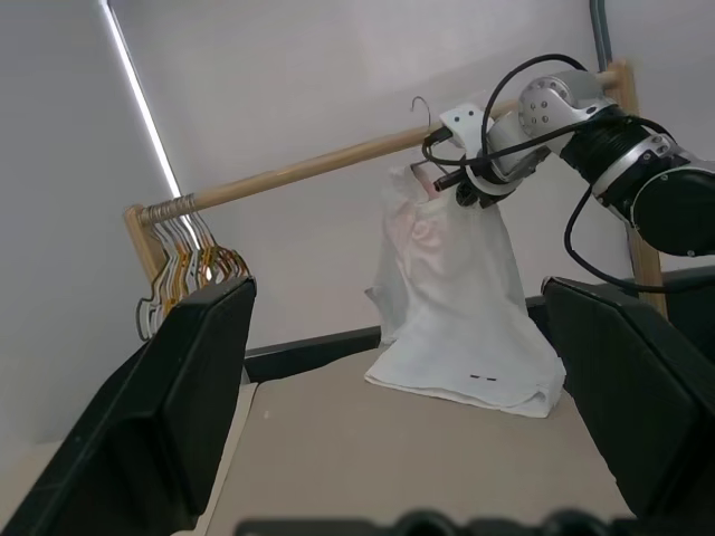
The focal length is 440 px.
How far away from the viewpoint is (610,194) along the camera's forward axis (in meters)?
0.344

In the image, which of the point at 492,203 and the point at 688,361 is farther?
the point at 492,203

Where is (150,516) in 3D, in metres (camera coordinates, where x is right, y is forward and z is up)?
(-0.031, 0.066, -0.038)

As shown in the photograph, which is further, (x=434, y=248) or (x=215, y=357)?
(x=434, y=248)

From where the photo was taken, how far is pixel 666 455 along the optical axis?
0.211ft

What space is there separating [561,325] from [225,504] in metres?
0.468

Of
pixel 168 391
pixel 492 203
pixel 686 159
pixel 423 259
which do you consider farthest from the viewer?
pixel 423 259

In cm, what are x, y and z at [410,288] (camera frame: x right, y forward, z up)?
(7.8, 64.8, -2.8)

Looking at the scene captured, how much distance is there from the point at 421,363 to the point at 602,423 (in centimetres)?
54.9

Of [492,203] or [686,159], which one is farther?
[492,203]

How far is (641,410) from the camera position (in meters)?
0.069

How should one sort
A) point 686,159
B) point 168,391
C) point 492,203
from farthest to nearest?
point 492,203 → point 686,159 → point 168,391

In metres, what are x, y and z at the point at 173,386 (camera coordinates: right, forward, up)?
(-0.027, 0.063, -0.017)

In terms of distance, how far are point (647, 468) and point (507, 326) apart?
0.526 meters

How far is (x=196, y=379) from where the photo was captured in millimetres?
69

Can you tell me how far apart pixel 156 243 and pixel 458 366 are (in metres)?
0.489

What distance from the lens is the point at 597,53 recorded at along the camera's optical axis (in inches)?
39.18

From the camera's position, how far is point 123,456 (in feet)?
0.201

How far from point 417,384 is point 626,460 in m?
0.511

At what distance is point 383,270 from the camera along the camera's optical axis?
678mm

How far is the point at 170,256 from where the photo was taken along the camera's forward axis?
0.697 meters

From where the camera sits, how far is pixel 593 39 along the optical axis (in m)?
0.993

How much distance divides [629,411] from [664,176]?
0.302 metres
